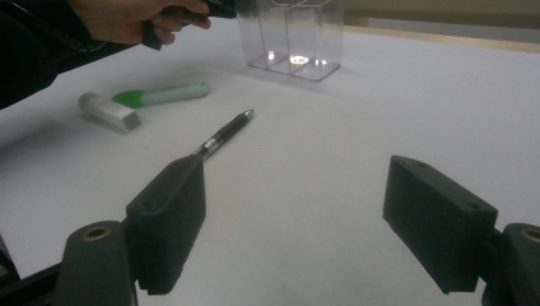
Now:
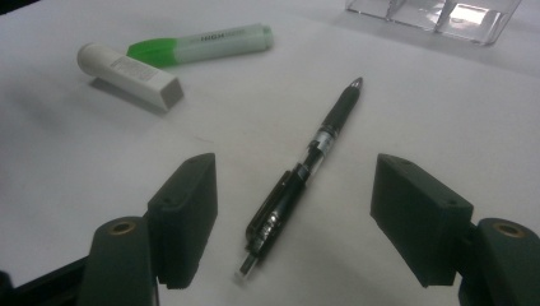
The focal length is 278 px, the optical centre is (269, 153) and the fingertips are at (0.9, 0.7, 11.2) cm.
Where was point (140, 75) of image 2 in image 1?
[113, 110]
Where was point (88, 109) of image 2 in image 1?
[80, 132]
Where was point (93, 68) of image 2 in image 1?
[87, 107]
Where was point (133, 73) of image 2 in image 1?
[109, 109]
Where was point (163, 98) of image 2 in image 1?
[125, 123]
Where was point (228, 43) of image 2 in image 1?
[178, 92]
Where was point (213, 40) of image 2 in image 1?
[168, 90]
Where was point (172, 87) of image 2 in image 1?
[131, 116]
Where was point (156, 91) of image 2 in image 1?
[120, 118]
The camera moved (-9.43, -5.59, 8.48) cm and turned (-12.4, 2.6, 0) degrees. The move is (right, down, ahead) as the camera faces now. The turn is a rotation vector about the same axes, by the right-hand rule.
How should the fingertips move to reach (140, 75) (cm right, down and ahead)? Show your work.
Same point in image 1: (113, 110)
Lens distortion: small
With the camera's turn undone = (113, 110) rotated by (12.4, -2.6, 0) degrees = (86, 43)
Shift in x = 86 - 140 = -54 px
Pixels from centre = 86 - 269 = -183 px
Depth = (focal length × move right - pixels from centre × move ahead) / shift = (278 × (-9.43) - (-183) × 8.48) / (-54) = (-2621.54 - (-1551.84)) / (-54) = -1069.7 / (-54) = 19.8 cm
Right of the camera = (x - centre x) × depth / focal length = (140 - 269) × 19.8 / 278 = -9.2 cm
Down from the camera = (y - centre y) × depth / focal length = (75 - 153) × 19.8 / 278 = -5.6 cm
Offset = (right, down, depth) - fingertips = (-9.2, -5.6, 19.8) - (0.9, 0.7, 11.2) = (-10.1, -6.3, 8.6) cm
Would the fingertips close on that exact spot? no
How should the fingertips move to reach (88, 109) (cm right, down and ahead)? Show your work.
Same point in image 1: (80, 132)
Lens distortion: small
With the camera's turn undone = (80, 132) rotated by (12.4, -2.6, 0) degrees = (52, 68)
Shift in y = 68 - 109 = -41 px
Pixels from centre = 68 - 153 = -85 px
Depth = (focal length × move down - pixels from centre × move ahead) / shift = (278 × (-5.59) - (-85) × 8.48) / (-41) = (-1554.02 - (-720.8)) / (-41) = -833.22 / (-41) = 20.3 cm
Right of the camera = (x - centre x) × depth / focal length = (88 - 269) × 20.3 / 278 = -13.2 cm
Down from the camera = (y - centre y) × depth / focal length = (109 - 153) × 20.3 / 278 = -3.2 cm
Offset = (right, down, depth) - fingertips = (-13.2, -3.2, 20.3) - (0.9, 0.7, 11.2) = (-14.1, -3.9, 9.1) cm
Would the fingertips close on that exact spot? no
